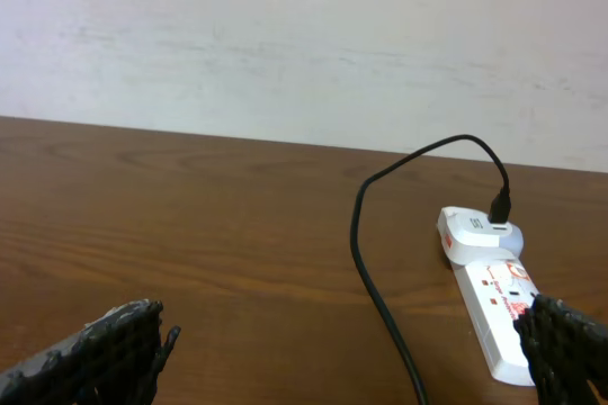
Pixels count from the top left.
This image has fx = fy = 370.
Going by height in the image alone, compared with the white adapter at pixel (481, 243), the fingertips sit lower.
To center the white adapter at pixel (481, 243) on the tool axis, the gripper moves 0.131 metres right and 0.101 metres down.
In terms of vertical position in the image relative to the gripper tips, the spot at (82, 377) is further down.
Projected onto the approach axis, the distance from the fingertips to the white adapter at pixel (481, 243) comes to 0.213 metres.
